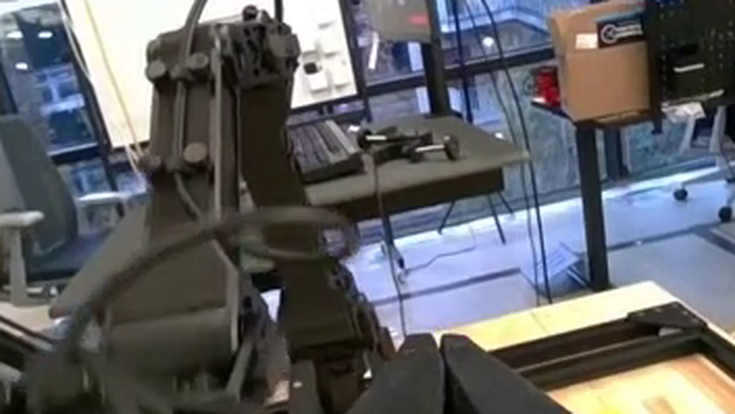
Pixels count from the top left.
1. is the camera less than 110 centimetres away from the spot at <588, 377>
yes
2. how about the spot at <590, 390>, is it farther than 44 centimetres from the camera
yes
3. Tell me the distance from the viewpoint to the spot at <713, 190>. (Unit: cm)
Roughly 343.7 centimetres.
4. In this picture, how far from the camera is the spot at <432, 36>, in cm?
It's 105.5 centimetres away.
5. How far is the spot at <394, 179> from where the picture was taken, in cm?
The camera is 107.8 centimetres from the spot at <394, 179>.
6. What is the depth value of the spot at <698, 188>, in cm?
Approximately 348.8 centimetres.
